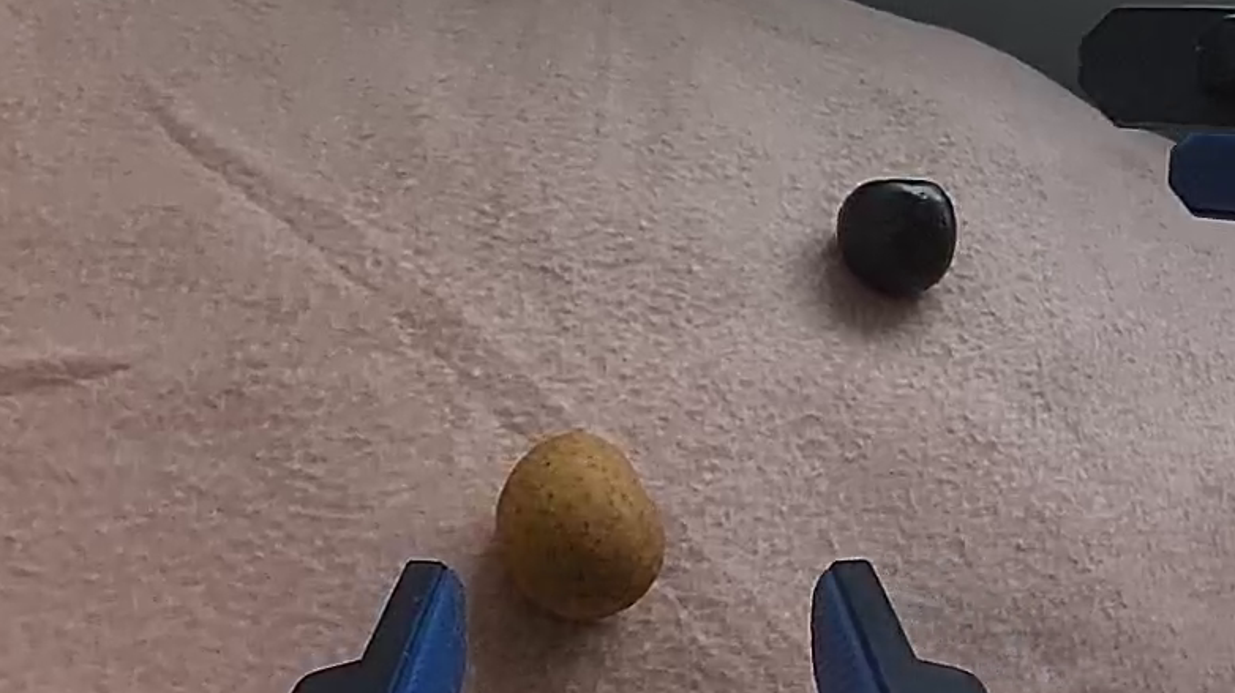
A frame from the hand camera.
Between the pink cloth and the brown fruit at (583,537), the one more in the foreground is the brown fruit.
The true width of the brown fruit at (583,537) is 23 mm.
